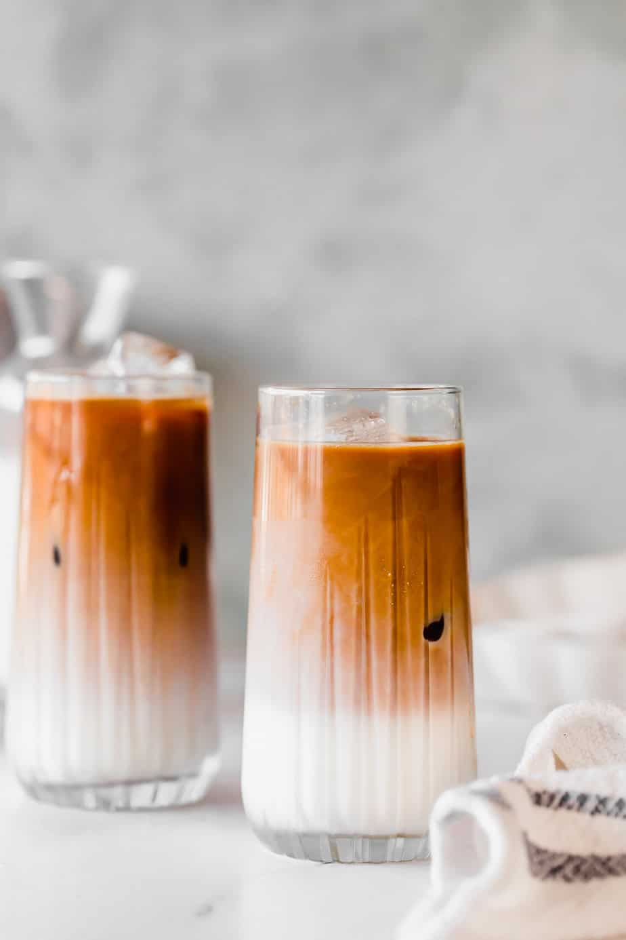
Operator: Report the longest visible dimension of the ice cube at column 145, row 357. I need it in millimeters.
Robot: 36
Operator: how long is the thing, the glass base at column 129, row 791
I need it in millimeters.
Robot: 61
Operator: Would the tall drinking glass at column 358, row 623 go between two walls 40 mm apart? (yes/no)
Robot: No
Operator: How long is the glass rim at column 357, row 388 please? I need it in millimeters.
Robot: 62
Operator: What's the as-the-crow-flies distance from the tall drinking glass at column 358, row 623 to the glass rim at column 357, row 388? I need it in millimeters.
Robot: 71
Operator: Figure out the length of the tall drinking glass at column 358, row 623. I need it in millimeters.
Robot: 142
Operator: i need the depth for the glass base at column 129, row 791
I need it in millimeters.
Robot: 608
